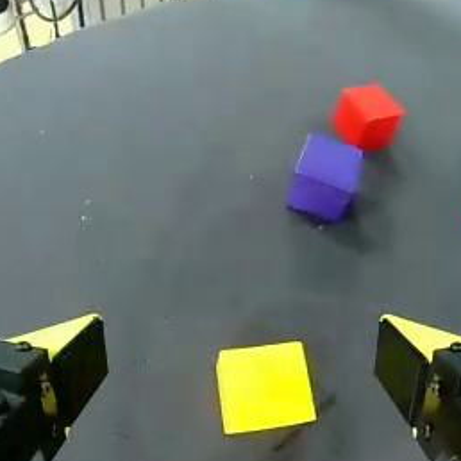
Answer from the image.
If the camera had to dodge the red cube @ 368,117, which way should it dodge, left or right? left
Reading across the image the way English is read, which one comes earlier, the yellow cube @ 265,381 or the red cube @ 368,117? the yellow cube
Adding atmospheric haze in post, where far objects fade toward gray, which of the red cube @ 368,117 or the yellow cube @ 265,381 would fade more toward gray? the red cube
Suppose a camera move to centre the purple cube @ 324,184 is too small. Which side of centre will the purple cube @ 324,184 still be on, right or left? right
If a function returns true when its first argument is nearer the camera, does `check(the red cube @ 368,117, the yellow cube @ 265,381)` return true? no
